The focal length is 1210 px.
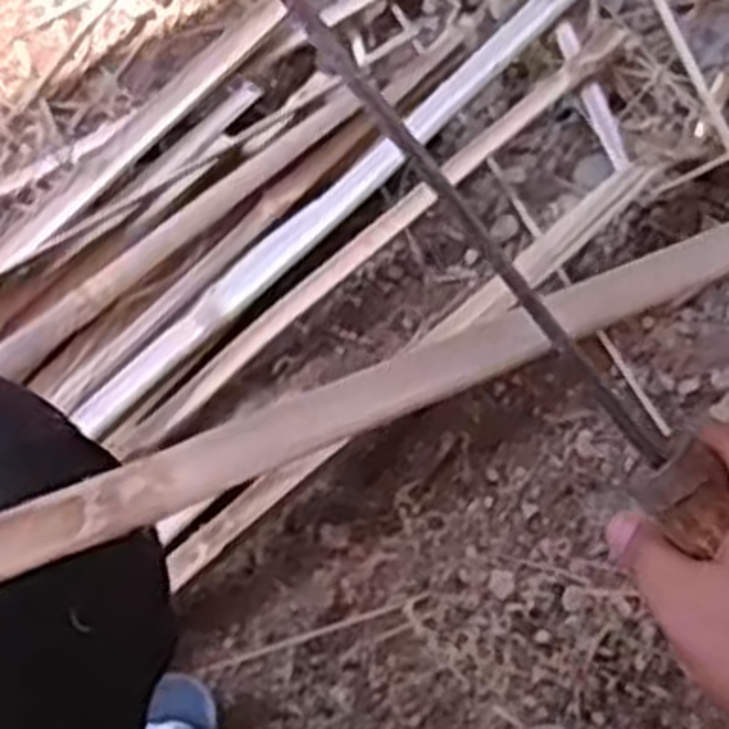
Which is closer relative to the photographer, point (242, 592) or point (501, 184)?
point (242, 592)

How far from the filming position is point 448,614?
0.835m

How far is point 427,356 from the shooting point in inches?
17.02

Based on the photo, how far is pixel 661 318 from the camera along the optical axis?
0.934 metres

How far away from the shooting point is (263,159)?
969mm

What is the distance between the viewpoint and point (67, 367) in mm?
893

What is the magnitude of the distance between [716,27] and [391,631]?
584 millimetres

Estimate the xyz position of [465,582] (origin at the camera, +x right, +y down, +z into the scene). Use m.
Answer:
(0.071, 0.154, 0.847)

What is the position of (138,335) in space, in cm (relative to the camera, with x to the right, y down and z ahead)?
(-16.3, -2.1, 90.3)

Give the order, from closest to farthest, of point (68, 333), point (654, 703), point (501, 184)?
1. point (654, 703)
2. point (68, 333)
3. point (501, 184)

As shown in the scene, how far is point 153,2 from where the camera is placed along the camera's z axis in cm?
110.4

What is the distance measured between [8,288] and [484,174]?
0.385 m

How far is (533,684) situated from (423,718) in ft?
0.254

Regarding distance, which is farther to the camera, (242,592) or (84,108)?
(84,108)

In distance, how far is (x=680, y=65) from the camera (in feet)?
3.302

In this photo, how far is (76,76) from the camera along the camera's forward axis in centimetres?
104.8

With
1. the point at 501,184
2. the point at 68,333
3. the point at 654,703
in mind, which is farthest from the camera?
the point at 501,184

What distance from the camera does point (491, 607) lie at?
2.754 ft

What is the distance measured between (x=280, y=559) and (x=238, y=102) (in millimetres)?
385

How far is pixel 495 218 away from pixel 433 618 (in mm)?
338

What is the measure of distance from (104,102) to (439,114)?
279mm

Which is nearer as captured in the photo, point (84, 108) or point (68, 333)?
point (68, 333)

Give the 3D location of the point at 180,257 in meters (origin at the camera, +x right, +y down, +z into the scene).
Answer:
(-0.137, -0.080, 0.930)
